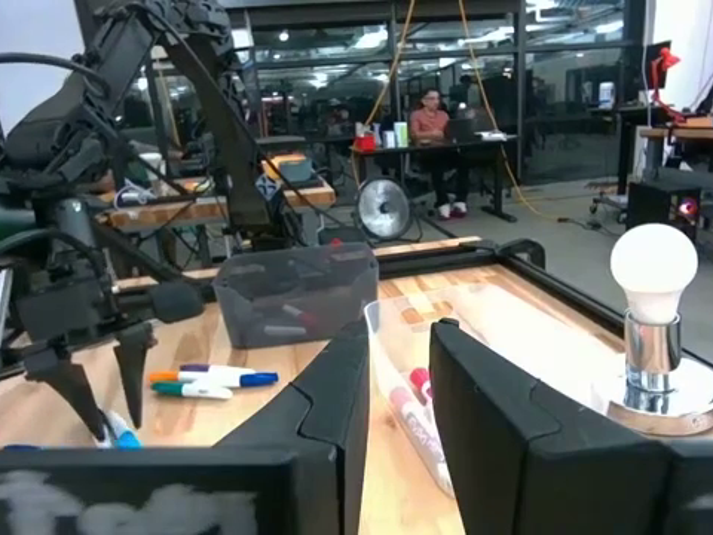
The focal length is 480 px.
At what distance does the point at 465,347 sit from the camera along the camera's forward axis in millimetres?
90

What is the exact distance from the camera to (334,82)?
3902mm

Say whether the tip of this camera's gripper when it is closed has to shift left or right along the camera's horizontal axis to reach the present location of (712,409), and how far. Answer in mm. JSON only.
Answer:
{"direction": "right", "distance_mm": 253}

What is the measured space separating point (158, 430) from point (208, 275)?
1.421ft

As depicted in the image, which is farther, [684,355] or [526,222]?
[526,222]

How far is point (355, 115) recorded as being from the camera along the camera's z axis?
3.959 metres

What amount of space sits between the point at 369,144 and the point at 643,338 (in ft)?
10.671

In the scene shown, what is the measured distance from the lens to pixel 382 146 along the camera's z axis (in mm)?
3544

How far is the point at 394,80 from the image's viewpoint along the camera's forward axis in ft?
12.788

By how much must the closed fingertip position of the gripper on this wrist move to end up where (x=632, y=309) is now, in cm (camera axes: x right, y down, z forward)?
(20.9, 1.6, 27.3)

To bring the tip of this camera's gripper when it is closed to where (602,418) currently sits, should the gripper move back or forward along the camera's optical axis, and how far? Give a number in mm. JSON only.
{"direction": "back", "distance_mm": 45}

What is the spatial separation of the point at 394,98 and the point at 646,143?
75.70 inches

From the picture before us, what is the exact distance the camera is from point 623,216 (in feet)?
12.820

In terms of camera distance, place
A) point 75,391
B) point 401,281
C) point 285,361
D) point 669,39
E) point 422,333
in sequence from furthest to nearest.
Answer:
point 669,39, point 401,281, point 422,333, point 285,361, point 75,391

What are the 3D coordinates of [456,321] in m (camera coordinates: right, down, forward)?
(0.124, 0.067, 0.599)

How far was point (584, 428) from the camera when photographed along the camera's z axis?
61 millimetres

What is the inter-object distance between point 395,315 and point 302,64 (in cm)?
368.9

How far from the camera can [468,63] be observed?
402.3cm

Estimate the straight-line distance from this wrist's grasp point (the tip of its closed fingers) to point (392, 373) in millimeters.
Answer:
370

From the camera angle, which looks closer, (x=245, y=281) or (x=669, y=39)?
(x=245, y=281)

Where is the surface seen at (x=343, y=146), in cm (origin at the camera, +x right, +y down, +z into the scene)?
(-9.6, -93.0, 370.7)

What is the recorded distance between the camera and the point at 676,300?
14.38 inches

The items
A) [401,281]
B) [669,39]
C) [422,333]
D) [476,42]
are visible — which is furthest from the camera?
[476,42]

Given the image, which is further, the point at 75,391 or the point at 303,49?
the point at 303,49

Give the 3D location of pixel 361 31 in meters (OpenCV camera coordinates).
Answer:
(0.042, -1.871, 3.811)

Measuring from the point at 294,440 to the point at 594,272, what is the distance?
123.70 inches

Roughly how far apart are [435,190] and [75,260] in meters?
3.699
